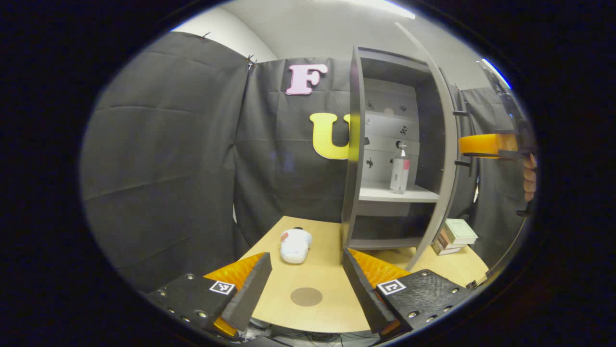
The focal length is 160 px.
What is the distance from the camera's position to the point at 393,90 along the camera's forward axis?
60.2 cm

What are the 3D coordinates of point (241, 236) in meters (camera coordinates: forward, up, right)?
(0.995, -0.510, -0.487)

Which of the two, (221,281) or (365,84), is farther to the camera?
(365,84)

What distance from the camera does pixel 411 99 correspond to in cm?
58.5

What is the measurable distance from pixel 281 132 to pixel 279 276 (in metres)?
0.871

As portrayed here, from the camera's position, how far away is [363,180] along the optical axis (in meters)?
0.725

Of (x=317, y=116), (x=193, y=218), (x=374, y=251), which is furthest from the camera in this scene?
(x=317, y=116)

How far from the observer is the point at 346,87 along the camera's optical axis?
0.833 meters

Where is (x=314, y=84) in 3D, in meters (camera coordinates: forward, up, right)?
(0.860, 0.707, 0.054)

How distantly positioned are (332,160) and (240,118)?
70.0 cm

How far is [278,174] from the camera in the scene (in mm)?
957

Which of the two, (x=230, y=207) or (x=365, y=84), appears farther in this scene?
(x=230, y=207)

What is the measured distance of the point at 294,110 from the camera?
0.893m

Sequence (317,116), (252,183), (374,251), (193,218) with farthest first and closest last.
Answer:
(252,183), (317,116), (193,218), (374,251)

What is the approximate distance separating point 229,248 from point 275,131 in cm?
95.2

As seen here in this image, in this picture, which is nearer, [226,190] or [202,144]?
[202,144]

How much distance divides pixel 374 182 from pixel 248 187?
765 mm

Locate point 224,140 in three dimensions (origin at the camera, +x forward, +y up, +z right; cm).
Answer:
(83.9, 25.4, -51.9)

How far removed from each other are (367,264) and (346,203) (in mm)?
513

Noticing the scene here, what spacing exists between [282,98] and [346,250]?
1037mm

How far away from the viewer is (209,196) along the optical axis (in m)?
0.763

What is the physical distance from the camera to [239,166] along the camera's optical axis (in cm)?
95.1

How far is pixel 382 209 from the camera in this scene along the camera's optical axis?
0.703m
